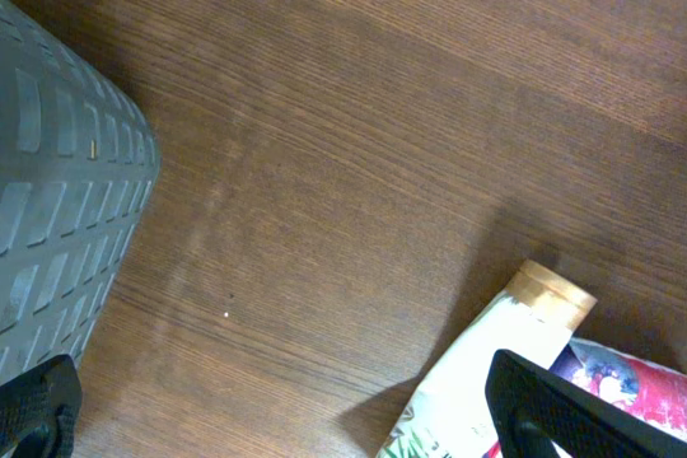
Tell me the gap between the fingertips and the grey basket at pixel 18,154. 101 mm.
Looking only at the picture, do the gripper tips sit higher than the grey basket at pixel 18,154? No.
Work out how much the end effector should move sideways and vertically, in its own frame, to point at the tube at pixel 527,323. Right 158 mm, down 101 mm.
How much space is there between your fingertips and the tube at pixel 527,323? 236 mm.
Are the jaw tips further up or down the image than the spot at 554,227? Down.
